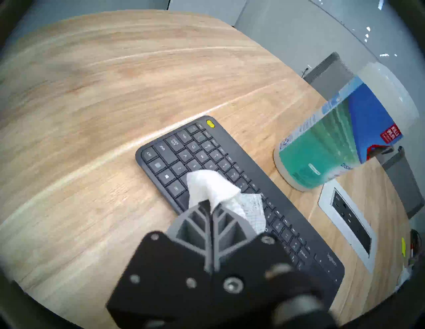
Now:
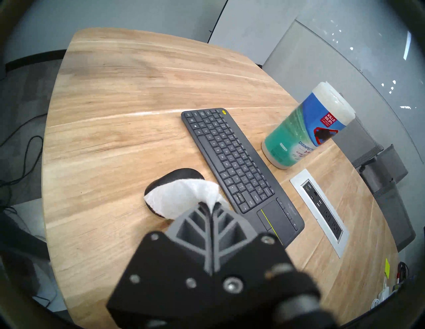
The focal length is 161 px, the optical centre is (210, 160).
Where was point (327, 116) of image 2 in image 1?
[390, 129]
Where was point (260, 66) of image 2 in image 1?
[235, 27]
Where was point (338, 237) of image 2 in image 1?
[368, 250]
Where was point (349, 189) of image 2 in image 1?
[367, 174]
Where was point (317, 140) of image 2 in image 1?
[367, 159]
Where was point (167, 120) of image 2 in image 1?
[112, 177]
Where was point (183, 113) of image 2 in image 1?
[139, 153]
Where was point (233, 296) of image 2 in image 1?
on the gripper
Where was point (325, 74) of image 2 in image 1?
[304, 28]
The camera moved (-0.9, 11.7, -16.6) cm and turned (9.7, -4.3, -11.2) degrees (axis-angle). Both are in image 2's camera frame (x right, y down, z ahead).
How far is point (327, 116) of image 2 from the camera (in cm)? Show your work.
In image 1: (390, 129)
Lens distortion: too large to triangulate
Depth by eye ≈ 29.2 cm
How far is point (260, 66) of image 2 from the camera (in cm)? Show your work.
In image 1: (235, 27)
Lens distortion: too large to triangulate
Depth by eye ≈ 264.4 cm
